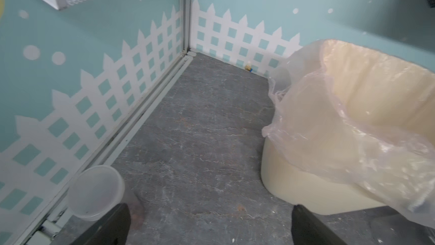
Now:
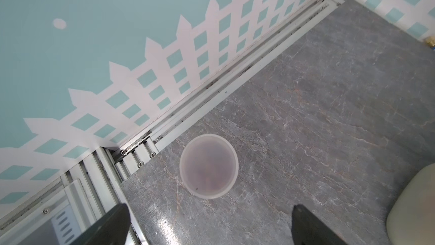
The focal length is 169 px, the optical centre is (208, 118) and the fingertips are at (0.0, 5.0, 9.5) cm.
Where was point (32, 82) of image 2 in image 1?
out of view
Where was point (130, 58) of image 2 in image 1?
out of view
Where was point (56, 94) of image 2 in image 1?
out of view
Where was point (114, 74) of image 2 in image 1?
out of view
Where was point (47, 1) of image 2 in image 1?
out of view
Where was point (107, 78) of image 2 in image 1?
out of view
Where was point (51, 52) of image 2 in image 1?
out of view
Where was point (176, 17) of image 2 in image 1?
[48, 91]
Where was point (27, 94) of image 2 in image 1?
out of view
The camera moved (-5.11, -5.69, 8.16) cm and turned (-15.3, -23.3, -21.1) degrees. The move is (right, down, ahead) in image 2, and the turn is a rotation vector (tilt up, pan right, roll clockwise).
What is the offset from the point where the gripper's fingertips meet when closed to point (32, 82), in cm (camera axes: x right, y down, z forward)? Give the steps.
Match in image 1: out of view, so can't triangulate
Estimated depth: about 18.8 cm
Right of the camera: about -19.6 cm
Down from the camera: about -3.7 cm
Offset = (right, down, depth) - fingertips = (-19.6, -3.7, 18.8) - (0.0, 5.0, 9.5) = (-19.6, -8.7, 9.3) cm
Would the fingertips close on that exact spot? no
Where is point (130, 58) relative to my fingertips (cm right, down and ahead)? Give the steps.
Match in image 1: out of view, so can't triangulate
Estimated depth: about 24.9 cm
Right of the camera: about -11.4 cm
Down from the camera: about -8.3 cm
Offset = (right, down, depth) - fingertips = (-11.4, -8.3, 24.9) - (0.0, 5.0, 9.5) = (-11.4, -13.3, 15.4) cm
Would the fingertips close on that exact spot? no
